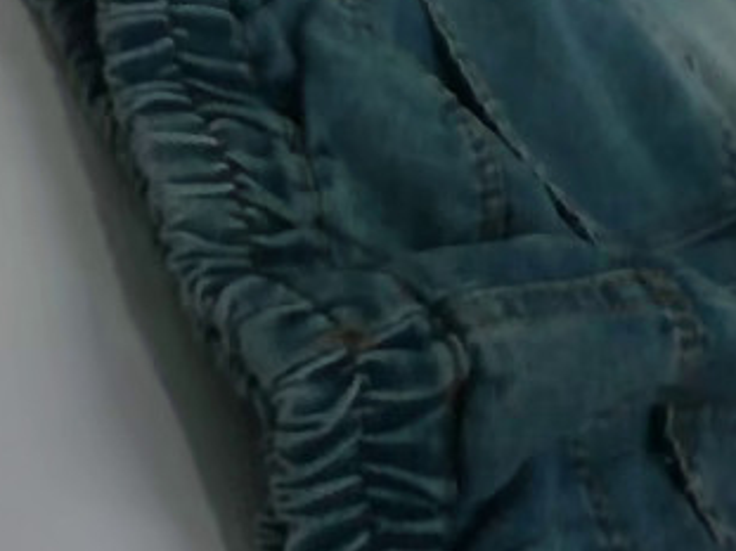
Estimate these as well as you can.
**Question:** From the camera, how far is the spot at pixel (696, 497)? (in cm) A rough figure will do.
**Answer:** Looks like 36 cm.

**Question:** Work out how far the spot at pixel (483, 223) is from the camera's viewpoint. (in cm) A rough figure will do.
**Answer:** Maybe 36 cm.

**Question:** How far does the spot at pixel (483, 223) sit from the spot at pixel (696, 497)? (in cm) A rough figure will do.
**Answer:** Somewhere around 8 cm.

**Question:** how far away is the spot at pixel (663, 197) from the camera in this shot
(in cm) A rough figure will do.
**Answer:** About 44 cm.

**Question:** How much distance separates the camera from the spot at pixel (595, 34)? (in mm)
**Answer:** Around 458 mm.

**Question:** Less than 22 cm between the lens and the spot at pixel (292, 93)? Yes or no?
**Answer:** no

